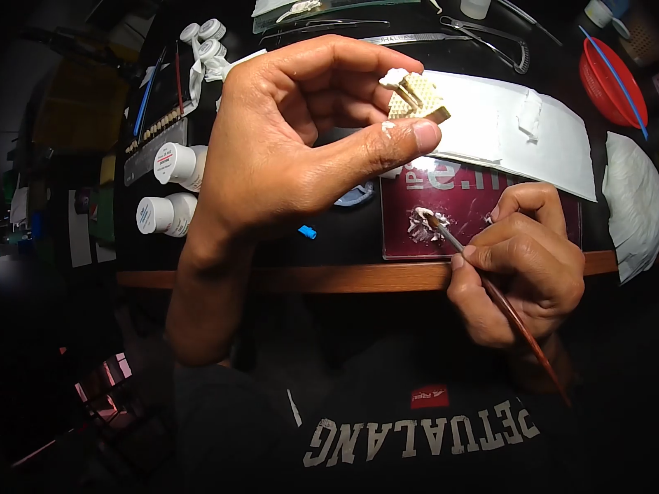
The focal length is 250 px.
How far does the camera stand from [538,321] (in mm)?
106

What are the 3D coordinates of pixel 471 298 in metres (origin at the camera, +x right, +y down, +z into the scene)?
(0.085, 0.030, 0.132)

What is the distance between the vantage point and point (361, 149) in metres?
0.091

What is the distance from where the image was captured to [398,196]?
0.639ft

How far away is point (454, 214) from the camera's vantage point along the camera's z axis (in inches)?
7.04

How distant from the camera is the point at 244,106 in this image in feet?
0.299

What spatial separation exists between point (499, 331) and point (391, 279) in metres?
0.099

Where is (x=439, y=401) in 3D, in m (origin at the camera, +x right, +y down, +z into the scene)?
(0.132, 0.185, 0.241)

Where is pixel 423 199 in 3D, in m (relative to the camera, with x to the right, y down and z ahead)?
(0.073, -0.038, 0.186)

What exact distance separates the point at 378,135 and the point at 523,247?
0.093 metres

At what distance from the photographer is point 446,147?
0.554ft

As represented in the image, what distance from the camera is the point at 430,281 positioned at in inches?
7.69

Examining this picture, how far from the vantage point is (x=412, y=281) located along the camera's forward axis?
0.199 meters

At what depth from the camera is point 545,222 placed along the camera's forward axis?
11.7cm

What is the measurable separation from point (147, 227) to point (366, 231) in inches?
8.07
